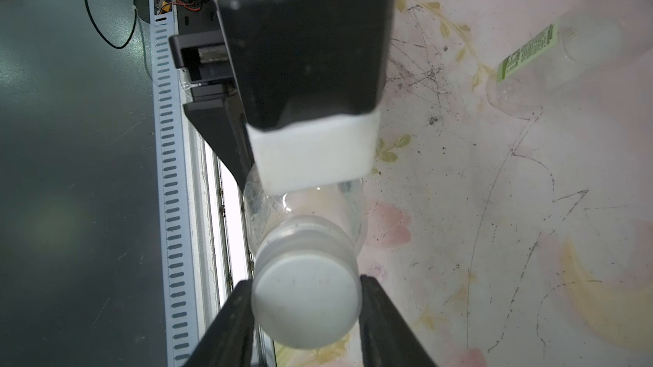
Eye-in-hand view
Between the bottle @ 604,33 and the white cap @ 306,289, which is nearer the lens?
white cap
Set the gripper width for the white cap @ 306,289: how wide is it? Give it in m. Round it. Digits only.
0.03
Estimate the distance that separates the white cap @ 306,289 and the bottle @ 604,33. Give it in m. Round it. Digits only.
0.33
